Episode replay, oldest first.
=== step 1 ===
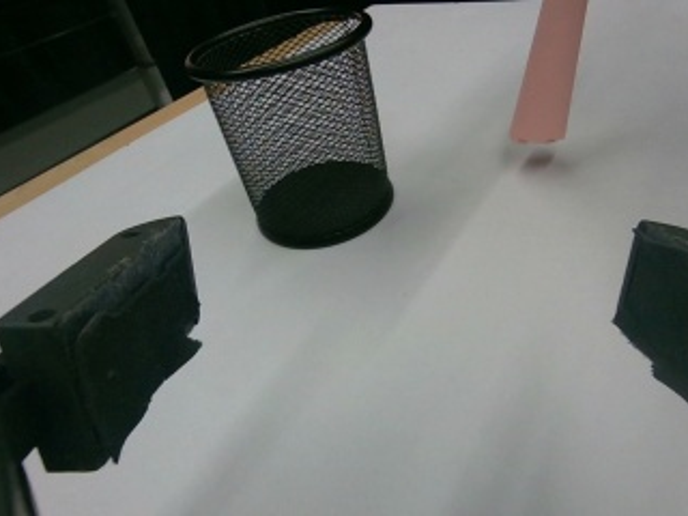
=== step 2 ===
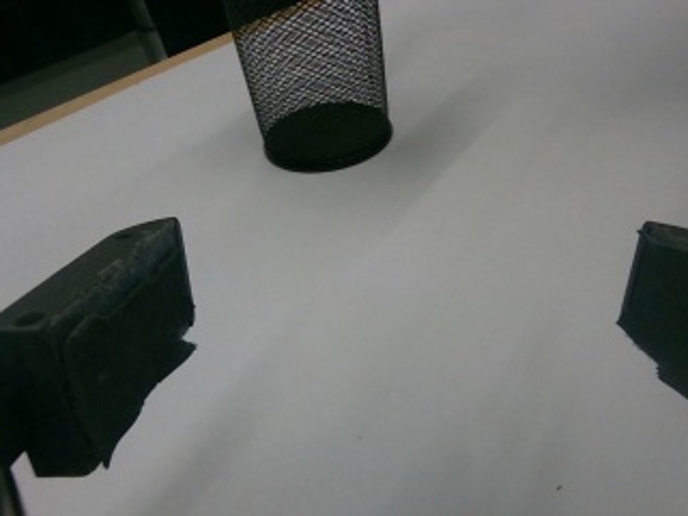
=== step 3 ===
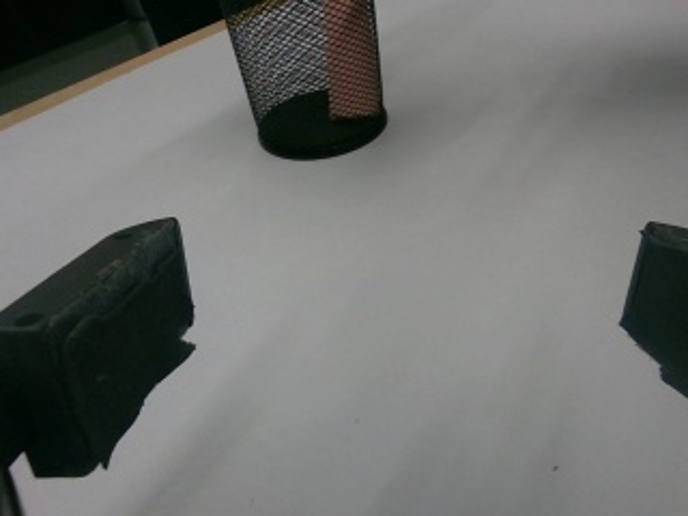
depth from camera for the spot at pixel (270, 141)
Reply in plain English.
Maybe 11.1 in.

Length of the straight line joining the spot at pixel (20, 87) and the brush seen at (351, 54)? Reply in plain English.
approx 65.8 in

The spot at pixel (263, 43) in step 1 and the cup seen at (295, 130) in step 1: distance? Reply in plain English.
Close to 2.8 in.

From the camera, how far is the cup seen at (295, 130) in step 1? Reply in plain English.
The cup seen at (295, 130) in step 1 sits about 8.6 in away.

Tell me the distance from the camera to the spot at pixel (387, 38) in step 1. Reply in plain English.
The camera is 20.3 in from the spot at pixel (387, 38) in step 1.

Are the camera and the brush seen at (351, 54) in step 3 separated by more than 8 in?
Yep

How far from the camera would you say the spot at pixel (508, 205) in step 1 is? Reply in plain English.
It's roughly 9.8 in from the lens.

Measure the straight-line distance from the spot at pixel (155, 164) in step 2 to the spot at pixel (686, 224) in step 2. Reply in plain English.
roughly 12.0 in

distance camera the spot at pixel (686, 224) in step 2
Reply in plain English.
That's 7.8 in.

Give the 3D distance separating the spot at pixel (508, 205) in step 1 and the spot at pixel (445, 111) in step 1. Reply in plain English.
5.2 in or so.

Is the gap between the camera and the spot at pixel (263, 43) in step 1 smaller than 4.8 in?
Nope

